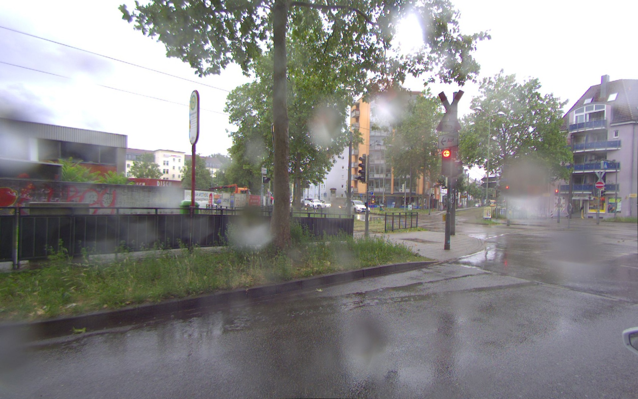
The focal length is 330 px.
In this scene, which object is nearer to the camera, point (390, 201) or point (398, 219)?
point (398, 219)

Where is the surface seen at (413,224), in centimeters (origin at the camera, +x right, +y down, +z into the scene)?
(526, 124, 1873)

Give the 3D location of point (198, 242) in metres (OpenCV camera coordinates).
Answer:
(-2.81, 0.89, 7.51)

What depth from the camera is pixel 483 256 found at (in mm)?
26173

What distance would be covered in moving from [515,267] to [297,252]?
499cm

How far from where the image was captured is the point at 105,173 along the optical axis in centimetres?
1657

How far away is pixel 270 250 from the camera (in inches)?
267

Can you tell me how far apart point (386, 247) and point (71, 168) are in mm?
15288

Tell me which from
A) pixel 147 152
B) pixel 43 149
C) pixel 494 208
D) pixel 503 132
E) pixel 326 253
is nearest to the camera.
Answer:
pixel 326 253

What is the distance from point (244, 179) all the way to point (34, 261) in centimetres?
5024

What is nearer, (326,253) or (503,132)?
(326,253)

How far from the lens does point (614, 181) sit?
4257 centimetres

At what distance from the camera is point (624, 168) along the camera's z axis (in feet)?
137

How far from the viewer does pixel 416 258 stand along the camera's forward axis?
8.06 meters

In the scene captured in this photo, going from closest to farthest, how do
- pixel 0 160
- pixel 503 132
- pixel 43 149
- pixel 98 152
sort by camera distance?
pixel 0 160 < pixel 43 149 < pixel 98 152 < pixel 503 132

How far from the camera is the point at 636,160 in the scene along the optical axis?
41.7m

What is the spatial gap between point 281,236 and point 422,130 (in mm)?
6561

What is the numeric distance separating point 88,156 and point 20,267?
21367mm

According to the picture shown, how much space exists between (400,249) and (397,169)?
158 ft

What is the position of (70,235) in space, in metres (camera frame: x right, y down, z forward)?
(-4.50, 0.57, 5.86)

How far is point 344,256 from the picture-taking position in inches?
299

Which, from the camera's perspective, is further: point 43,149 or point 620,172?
point 620,172

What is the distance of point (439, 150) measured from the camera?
10.8m
